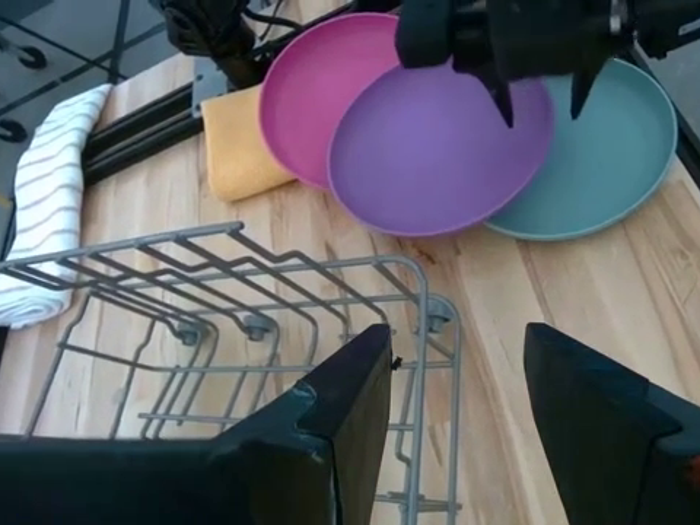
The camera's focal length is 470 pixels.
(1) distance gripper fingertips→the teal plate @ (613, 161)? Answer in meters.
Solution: Approx. 0.328 meters.
